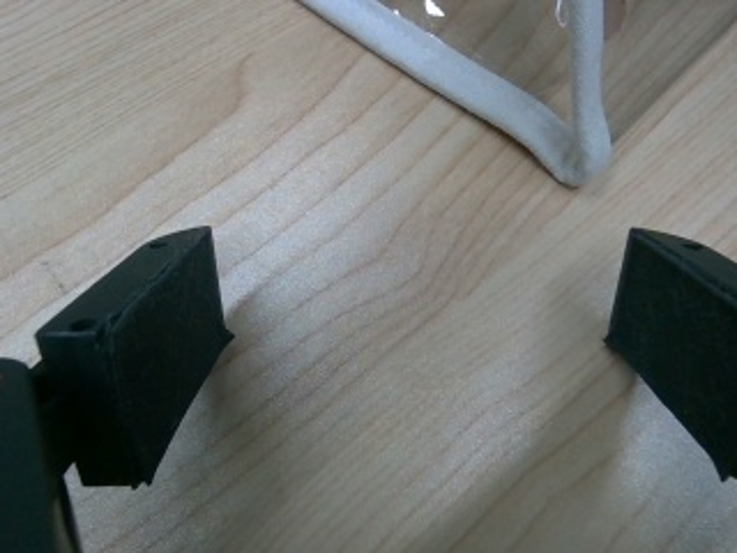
Is the spot at pixel (x=219, y=70) or is the spot at pixel (x=256, y=408) the farther one from the camera?
The spot at pixel (x=219, y=70).

What distance separates the spot at pixel (x=342, y=208) from the camera? Roughly is fine. Say it as you would aloud.
Twelve centimetres.

is the spot at pixel (x=270, y=97) closer than 30 centimetres to the camera
Yes.

Camera-to-spot at pixel (x=537, y=247) range? Roughly is fine. Say it as you would aloud.
Eleven centimetres.

How much distance separates the camera from the spot at pixel (x=162, y=220)? Roughly is fine. Say it as you would aloud.
Twelve centimetres.

What's the range from the camera to the spot at pixel (x=153, y=132)? Roughly is fine. Say it as you would aloud.
Thirteen centimetres.

